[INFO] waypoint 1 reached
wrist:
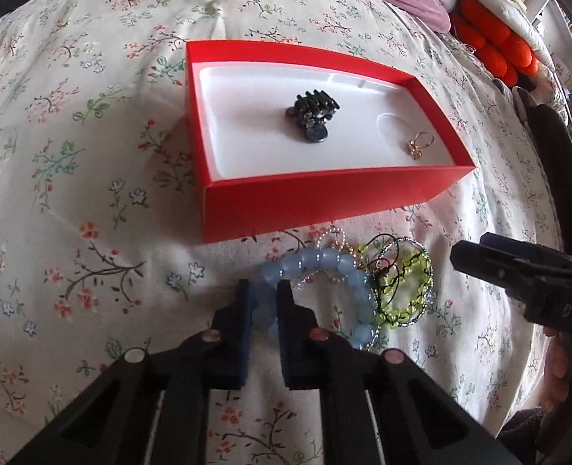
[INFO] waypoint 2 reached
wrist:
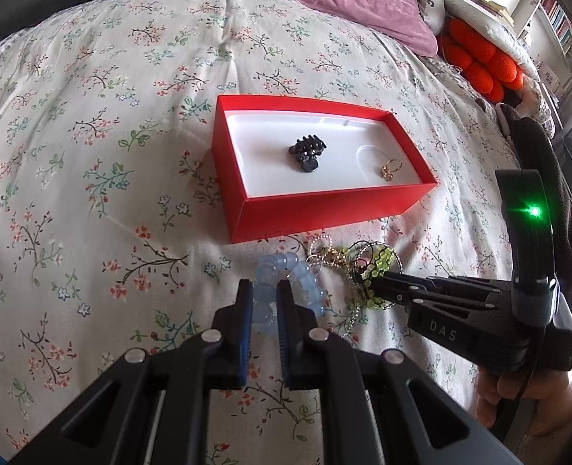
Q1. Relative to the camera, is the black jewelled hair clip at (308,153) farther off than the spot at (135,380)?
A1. Yes

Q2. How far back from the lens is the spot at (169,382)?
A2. Roughly 5.3 centimeters

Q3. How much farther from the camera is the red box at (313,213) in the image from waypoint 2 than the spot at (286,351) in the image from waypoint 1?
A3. 9.0 centimeters

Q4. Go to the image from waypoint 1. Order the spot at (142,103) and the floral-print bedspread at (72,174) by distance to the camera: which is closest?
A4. The floral-print bedspread at (72,174)

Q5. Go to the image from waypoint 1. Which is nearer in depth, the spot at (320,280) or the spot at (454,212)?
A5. The spot at (320,280)

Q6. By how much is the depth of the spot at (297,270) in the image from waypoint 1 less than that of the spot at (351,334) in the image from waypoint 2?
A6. 4.2 centimeters

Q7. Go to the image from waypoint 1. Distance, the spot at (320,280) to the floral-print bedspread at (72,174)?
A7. Roughly 15.6 centimeters

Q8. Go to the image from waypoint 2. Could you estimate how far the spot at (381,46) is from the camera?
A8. Roughly 37.2 centimeters

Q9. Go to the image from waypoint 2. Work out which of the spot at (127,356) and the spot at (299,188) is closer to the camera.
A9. The spot at (127,356)

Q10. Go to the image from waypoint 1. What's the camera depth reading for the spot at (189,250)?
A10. Roughly 11.5 centimeters

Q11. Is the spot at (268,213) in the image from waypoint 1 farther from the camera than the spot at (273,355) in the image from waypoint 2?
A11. No

